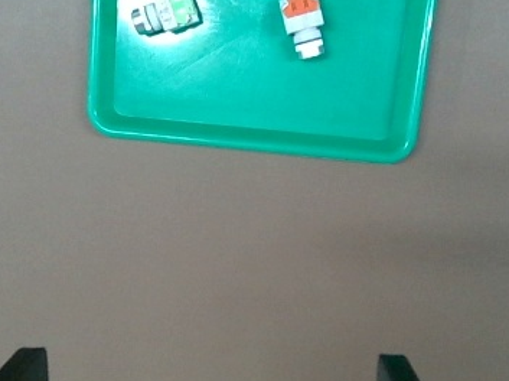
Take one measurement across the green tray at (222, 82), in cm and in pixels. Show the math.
Real span ~ 33.5 cm
Edge pixels: (92, 6), (430, 32)
Span in pixels = sqrt((430 - 92)**2 + (32 - 6)**2) = 339 px
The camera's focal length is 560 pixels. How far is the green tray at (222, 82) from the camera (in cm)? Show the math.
Depth = focal length * real span / span in pixels = 560 * 33.5 / 339 = 55.3 cm
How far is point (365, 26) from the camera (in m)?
0.567
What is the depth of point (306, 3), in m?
0.538
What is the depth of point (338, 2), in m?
0.564
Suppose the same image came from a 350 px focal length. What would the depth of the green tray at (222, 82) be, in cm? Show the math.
Depth = focal length * real span / span in pixels = 350 * 33.5 / 339 = 34.6 cm
